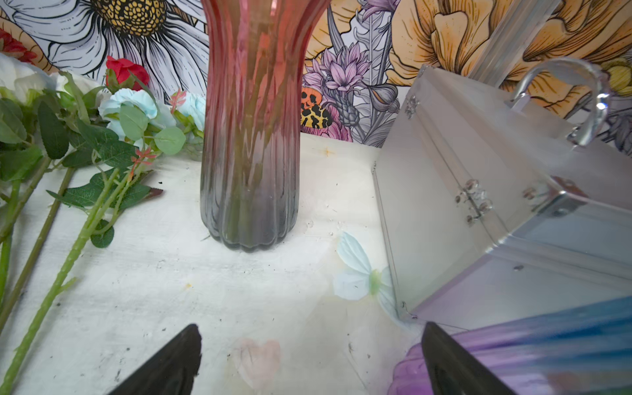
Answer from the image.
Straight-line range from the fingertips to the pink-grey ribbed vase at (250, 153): 11.9 cm.
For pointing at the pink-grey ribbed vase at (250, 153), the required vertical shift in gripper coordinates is up.
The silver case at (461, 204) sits 17.2 cm from the camera.
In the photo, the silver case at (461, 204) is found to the right of the gripper.
